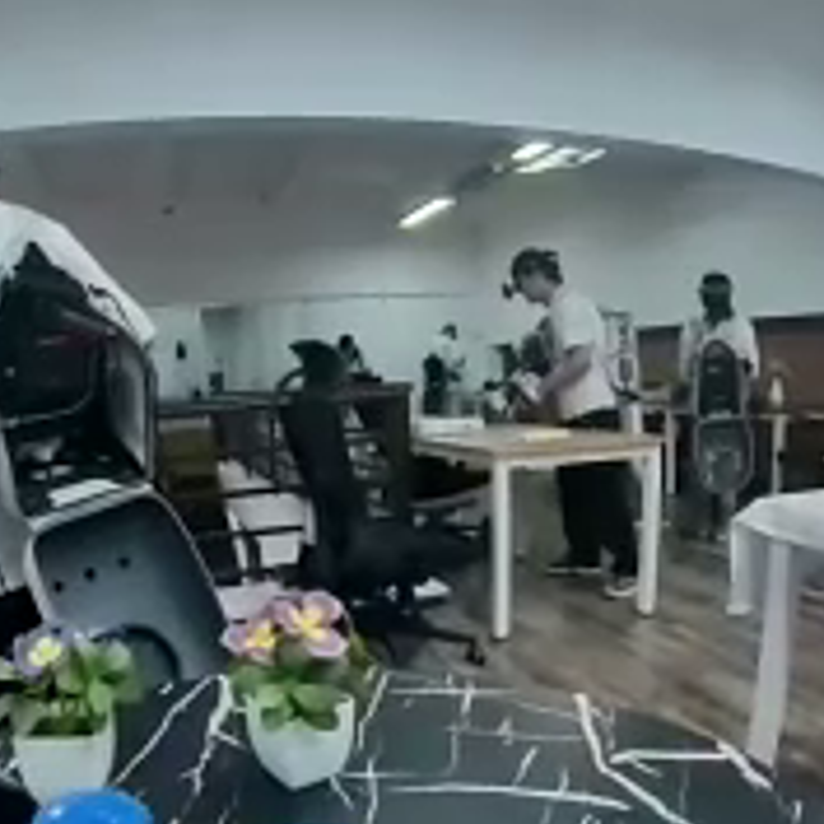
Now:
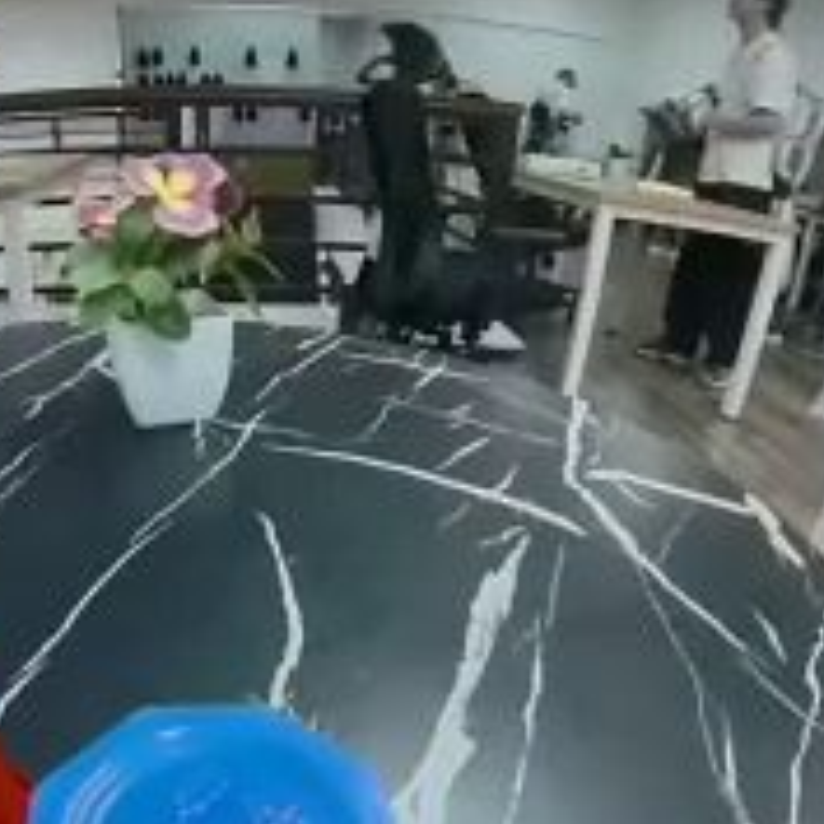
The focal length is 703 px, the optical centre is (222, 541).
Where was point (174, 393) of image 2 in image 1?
[317, 762]
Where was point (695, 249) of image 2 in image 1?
[575, 469]
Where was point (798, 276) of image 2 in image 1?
[669, 472]
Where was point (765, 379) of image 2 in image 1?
[667, 572]
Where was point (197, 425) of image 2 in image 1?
[333, 781]
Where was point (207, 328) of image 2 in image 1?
[344, 715]
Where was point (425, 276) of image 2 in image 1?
[361, 552]
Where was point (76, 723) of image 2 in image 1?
out of view
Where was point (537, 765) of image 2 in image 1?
out of view
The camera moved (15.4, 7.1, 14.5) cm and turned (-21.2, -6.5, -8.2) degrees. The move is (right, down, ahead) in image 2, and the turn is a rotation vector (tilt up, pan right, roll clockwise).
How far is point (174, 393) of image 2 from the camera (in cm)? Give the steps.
Same point in image 1: (317, 762)
Lens distortion: small
Corrected for the turn = (317, 762) rotated by (21.2, 6.5, 8.2) degrees = (380, 514)
Parallax in x = 380 − 174 = 206 px
Pixels from centre = 380 − 222 = 158 px
Depth = (focal length × move right − pixels from centre × move ahead) ÷ parallax = (703 × 15.4 − 158 × 14.5) ÷ 206 = (10826.2 − 2291) ÷ 206 = 8535.2 ÷ 206 = 41.4 cm
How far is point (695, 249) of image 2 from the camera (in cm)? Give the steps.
Same point in image 1: (575, 469)
Lens distortion: too large to triangulate
Depth by eye ≈ 243.0 cm
